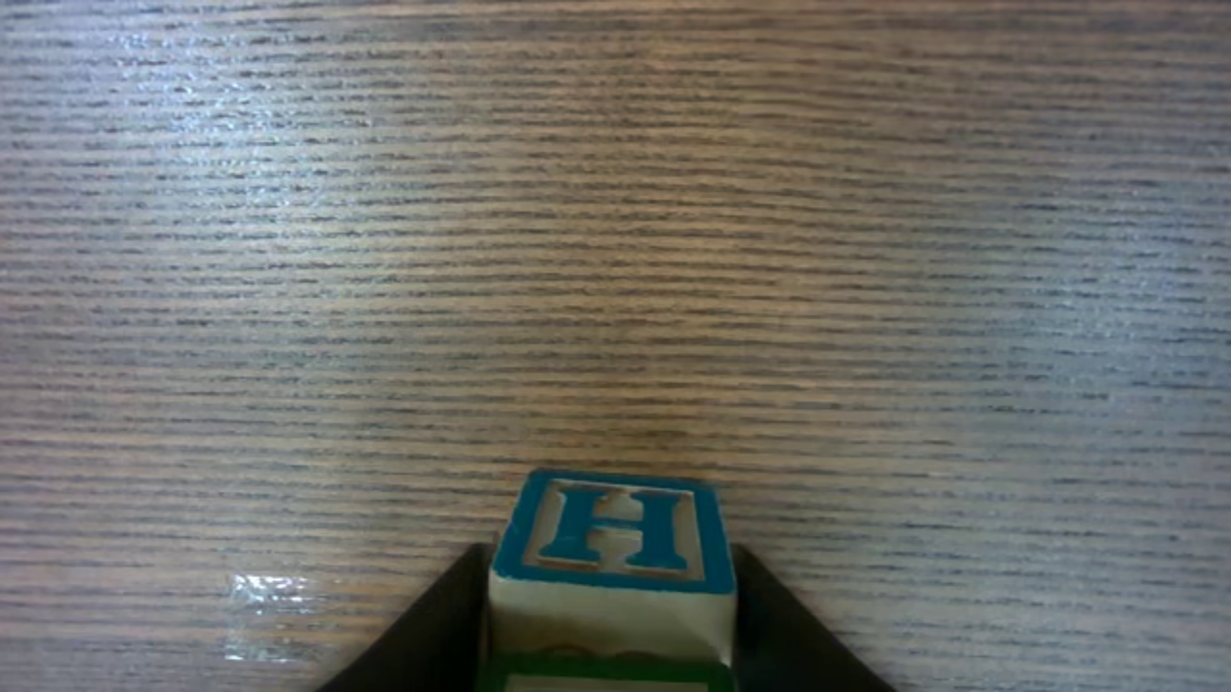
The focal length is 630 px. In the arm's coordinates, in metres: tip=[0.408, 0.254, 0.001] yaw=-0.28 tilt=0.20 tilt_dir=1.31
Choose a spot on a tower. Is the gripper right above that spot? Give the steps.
Tower: pixel (612, 560)
Where the gripper would land: (608, 573)
Gap right in the picture ~ 0.001 m
Gap up in the picture ~ 0.012 m
Picture right, in the arm's axes = (cos(yaw), sin(yaw)) = (cos(-0.28), sin(-0.28)) = (0.961, -0.276)
Picture up, in the arm's axes = (-sin(yaw), cos(yaw)) = (0.276, 0.961)
Move = gap right * picture right + gap up * picture up = 0.001 * (0.961, -0.276) + 0.012 * (0.276, 0.961) = (0.004, 0.011) m
New position = tip + move = (0.408, 0.254) + (0.004, 0.011) = (0.412, 0.265) m
Length of the move = sqrt(0.004**2 + 0.011**2) = 0.012 m
Lined up (within 0.02 m)? 0.012 < 0.02, so yes
